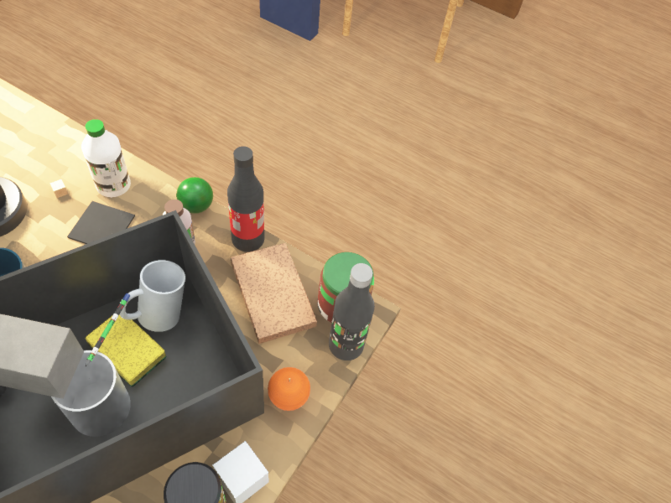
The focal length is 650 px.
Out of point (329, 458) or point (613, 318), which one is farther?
point (613, 318)

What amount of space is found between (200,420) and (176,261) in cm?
31.0

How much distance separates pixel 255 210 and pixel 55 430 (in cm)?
45.4

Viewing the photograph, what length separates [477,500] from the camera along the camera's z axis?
1.626 m

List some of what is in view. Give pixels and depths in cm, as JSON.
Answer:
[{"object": "bottle", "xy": [352, 315], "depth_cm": 95.1}, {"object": "mug", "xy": [158, 304], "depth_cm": 100.6}, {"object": "sponge", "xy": [128, 349], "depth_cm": 102.5}]

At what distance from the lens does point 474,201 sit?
2.155 meters

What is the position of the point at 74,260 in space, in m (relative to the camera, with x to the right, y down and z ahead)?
(-0.387, 0.013, 0.963)

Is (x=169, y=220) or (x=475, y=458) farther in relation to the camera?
(x=475, y=458)

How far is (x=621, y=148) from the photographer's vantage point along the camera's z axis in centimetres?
234.4

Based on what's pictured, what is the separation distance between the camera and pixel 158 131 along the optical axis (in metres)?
2.216

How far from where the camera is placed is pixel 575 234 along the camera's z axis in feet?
6.933

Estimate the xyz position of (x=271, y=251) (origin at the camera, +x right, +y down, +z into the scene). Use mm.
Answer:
(-114, -1, 1156)

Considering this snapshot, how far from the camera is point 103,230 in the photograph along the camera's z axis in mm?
1170

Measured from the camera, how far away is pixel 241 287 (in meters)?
1.110

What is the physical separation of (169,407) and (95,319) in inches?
8.04

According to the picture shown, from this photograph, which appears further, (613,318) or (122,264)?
(613,318)

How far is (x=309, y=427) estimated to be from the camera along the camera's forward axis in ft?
3.304

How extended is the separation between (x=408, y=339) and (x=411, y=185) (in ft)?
1.871
